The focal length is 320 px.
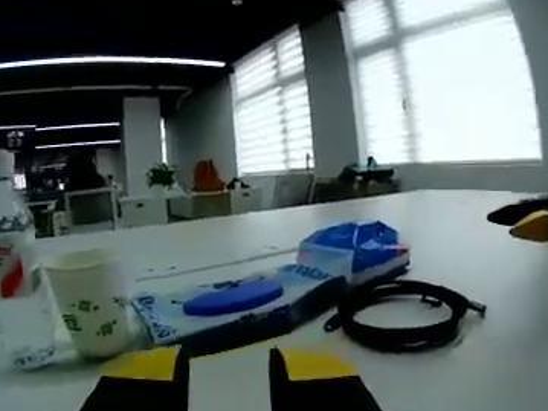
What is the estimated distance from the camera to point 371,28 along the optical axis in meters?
2.67

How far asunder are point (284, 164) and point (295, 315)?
3712 mm

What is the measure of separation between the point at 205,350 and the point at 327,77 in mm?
3307

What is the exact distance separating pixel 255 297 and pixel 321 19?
138.87 inches

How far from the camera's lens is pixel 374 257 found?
0.39 metres

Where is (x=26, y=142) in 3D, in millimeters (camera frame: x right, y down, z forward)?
(-2573, -653, 2621)

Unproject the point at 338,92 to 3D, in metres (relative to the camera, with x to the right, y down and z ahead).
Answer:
(0.662, -1.121, 3.071)

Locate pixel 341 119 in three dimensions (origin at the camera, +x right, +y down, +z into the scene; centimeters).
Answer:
(67.7, -83.7, 308.8)

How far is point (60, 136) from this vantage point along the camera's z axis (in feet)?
14.44

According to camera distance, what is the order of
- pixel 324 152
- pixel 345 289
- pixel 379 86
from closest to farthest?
pixel 345 289, pixel 379 86, pixel 324 152

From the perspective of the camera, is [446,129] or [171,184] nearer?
[446,129]

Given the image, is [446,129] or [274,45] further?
[274,45]

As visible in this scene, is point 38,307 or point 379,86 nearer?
point 38,307

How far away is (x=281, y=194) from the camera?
2.75 m

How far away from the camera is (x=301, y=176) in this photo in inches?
109.66

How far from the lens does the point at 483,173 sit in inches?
79.70

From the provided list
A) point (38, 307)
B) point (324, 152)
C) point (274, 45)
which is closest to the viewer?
point (38, 307)

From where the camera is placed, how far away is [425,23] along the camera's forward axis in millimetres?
2205

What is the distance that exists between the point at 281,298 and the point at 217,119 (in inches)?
203.88

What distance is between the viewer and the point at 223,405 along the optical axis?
0.18m

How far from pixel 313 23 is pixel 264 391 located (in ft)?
12.19

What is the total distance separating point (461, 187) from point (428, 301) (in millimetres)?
2280

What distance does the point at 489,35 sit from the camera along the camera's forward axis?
5.804 feet
